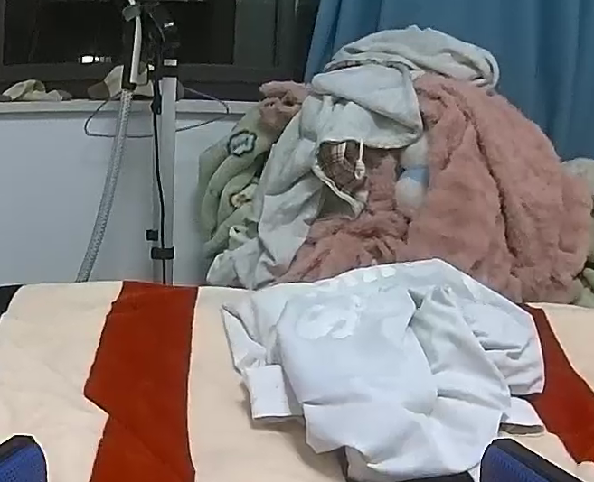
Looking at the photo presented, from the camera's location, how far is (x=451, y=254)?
1218 millimetres

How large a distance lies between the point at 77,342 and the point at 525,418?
40.1cm

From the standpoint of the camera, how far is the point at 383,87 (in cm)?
137.7

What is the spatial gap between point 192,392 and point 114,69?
1.430 m

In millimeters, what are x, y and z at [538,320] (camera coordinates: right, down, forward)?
(280, 90, 744)

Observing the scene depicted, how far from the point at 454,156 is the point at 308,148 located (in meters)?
0.289

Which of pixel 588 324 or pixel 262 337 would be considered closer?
pixel 262 337

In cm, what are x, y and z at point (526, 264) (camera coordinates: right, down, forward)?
(46.2, 4.2, 130.4)

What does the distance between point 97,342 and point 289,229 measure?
0.806m

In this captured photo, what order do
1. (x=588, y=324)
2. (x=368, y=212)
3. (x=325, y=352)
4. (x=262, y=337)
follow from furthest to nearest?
(x=368, y=212) > (x=588, y=324) > (x=262, y=337) > (x=325, y=352)

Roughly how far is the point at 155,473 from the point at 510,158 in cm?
108.8

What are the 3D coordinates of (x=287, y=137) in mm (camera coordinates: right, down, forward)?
(-18, -217, 1406)

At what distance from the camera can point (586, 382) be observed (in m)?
0.629

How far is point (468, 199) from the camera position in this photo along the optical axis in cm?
124.6

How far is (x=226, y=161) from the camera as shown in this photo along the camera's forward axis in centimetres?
155.6

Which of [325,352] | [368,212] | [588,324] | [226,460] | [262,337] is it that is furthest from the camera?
[368,212]

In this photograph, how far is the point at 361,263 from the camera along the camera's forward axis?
1.330m

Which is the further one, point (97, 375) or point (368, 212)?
point (368, 212)

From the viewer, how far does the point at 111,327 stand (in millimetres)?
630

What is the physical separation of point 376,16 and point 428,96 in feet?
1.639

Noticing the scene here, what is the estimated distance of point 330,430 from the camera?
1.478ft

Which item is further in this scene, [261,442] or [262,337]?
[262,337]

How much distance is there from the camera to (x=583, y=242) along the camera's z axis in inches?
53.55
